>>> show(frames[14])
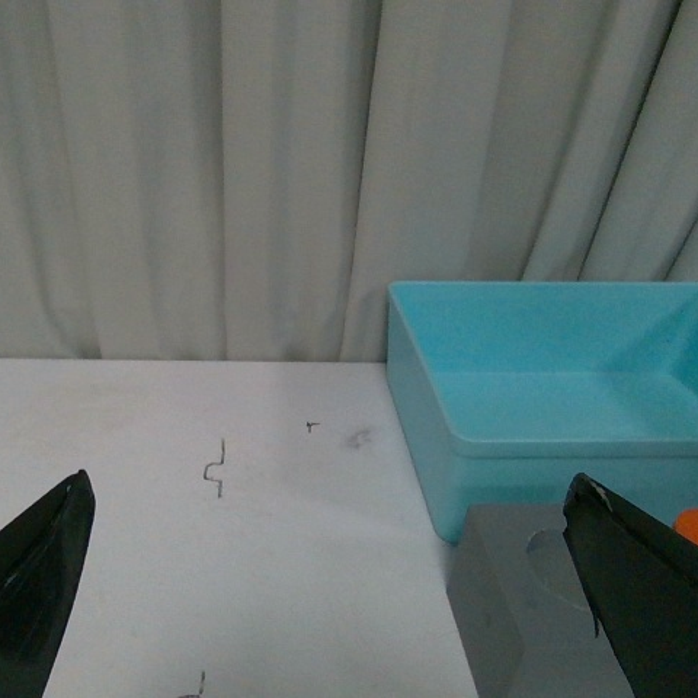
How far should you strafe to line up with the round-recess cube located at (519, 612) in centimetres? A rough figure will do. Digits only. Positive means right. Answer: 11
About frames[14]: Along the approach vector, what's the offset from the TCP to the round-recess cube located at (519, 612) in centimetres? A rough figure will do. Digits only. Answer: 10
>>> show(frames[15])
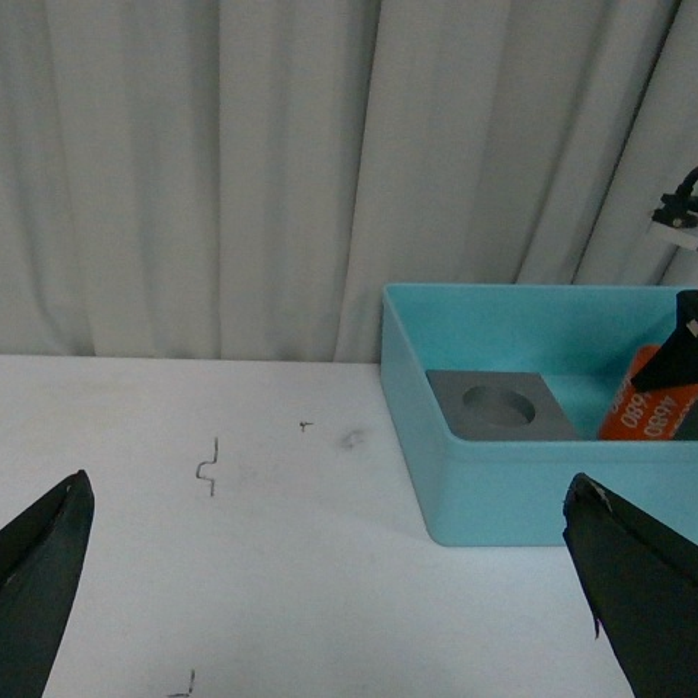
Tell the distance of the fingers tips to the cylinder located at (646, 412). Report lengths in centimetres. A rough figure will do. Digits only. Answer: 43
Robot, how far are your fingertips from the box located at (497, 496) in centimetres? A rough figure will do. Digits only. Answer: 32
